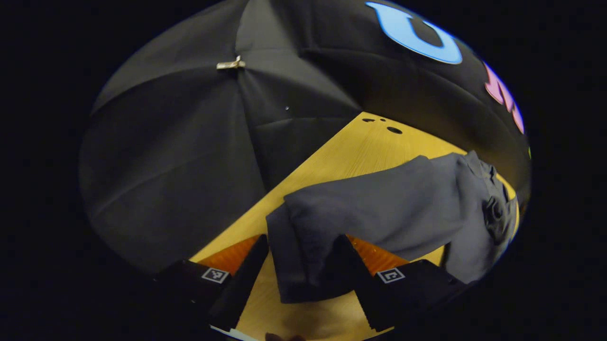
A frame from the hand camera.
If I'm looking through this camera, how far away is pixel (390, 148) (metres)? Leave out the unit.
0.327
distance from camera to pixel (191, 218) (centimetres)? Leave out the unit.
39.6
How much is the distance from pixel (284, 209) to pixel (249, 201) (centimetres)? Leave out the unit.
46.8
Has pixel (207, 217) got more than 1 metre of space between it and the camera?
no
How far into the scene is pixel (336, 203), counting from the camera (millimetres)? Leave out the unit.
173
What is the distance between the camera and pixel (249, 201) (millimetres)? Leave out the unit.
589
